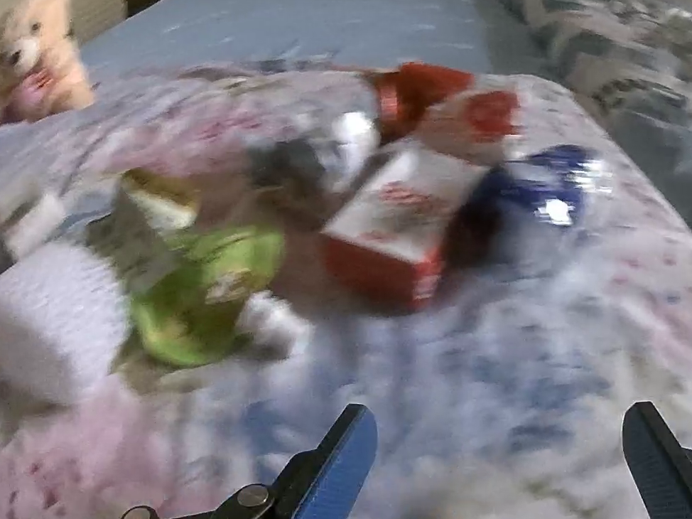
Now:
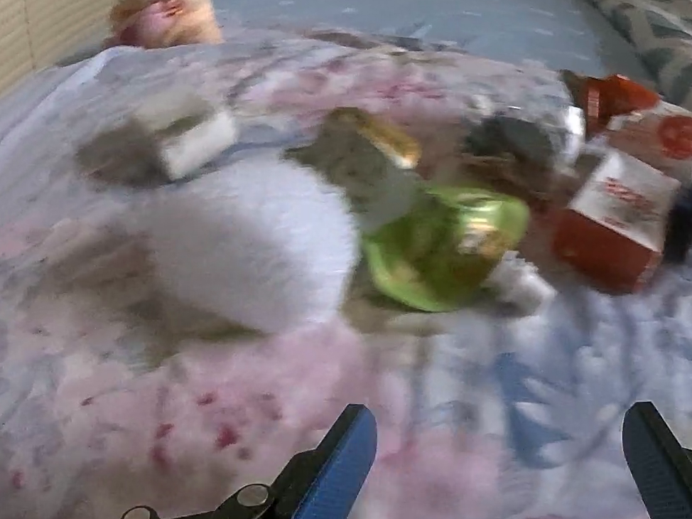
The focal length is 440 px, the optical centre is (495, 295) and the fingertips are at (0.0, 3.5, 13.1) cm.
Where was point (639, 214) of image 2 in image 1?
[417, 219]
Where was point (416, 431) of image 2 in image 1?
[174, 488]
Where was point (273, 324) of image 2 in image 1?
[68, 397]
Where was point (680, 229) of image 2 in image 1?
[478, 225]
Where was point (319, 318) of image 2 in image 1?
[104, 386]
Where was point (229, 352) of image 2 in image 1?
[49, 424]
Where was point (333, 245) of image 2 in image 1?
[105, 315]
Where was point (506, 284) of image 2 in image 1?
[253, 328]
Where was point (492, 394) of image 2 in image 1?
[241, 447]
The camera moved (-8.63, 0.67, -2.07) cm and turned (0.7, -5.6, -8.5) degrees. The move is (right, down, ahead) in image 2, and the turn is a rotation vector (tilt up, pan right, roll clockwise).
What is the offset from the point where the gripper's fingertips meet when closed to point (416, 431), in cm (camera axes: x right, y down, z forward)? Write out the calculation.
Match in image 1: (174, 488)
Lens distortion: too large to triangulate
Estimated depth ≈ 14.8 cm
Right of the camera ≈ -2.8 cm
Down from the camera ≈ 4.8 cm
Offset = (right, down, depth) − fingertips = (-2.8, 4.8, 14.8) − (0.0, 3.5, 13.1) = (-2.8, 1.3, 1.7) cm
If I closed now, would that point be between the fingertips? maybe
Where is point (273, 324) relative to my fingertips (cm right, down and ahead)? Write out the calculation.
Match in image 1: (68, 397)
Lens distortion: too large to triangulate
Estimated depth ≈ 14.6 cm
Right of the camera ≈ -8.1 cm
Down from the camera ≈ 1.1 cm
Offset = (right, down, depth) − fingertips = (-8.1, 1.1, 14.6) − (0.0, 3.5, 13.1) = (-8.1, -2.4, 1.5) cm
If I closed now, would that point be between the fingertips? no
